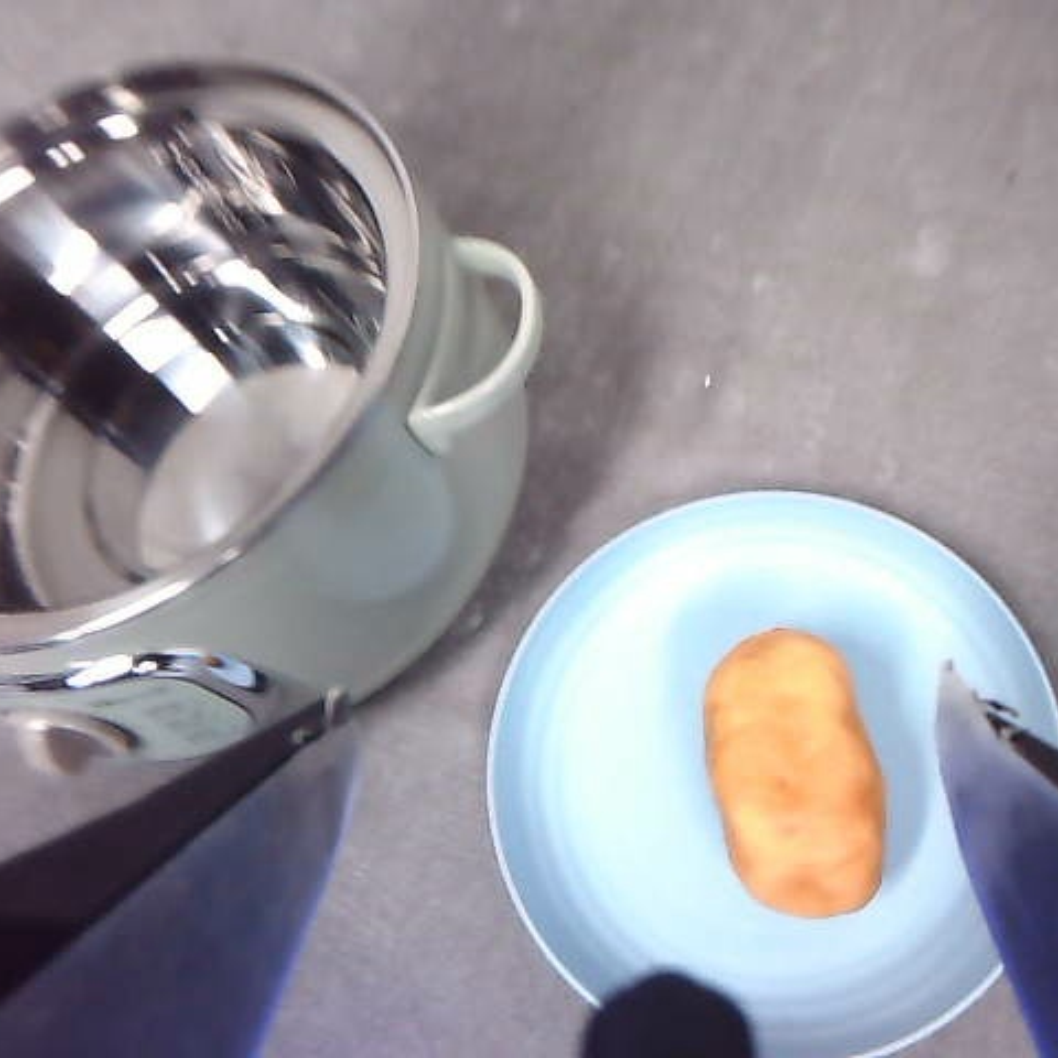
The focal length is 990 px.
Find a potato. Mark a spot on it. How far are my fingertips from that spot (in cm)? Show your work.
Where the fingertips would meet: pixel (651, 717), depth ≈ 13.4 cm
Potato: pixel (794, 768), depth ≈ 31.2 cm
Forward = object depth − fingertip depth = 31.2 − 13.4 = 17.8 cm
Right of the fingertips ≈ 4.5 cm
Down from the fingertips ≈ 5.0 cm
Total distance = √(forward² + right² + down²) = √(17.8² + 4.5² + 5.0²) = 19.0 cm
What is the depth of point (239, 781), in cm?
8.6
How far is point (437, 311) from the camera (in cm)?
32.8
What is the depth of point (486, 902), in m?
0.37
